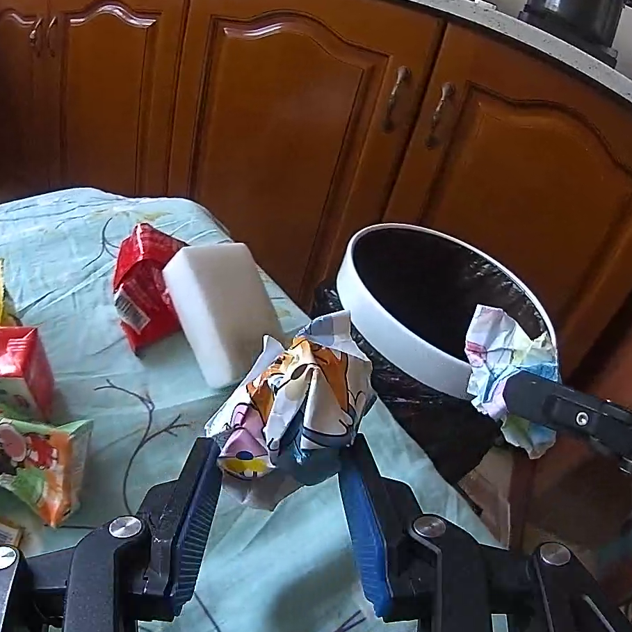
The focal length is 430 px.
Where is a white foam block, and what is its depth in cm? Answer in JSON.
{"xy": [217, 291], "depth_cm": 23.4}
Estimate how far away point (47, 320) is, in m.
0.263
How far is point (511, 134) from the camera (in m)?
0.518
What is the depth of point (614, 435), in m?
0.113
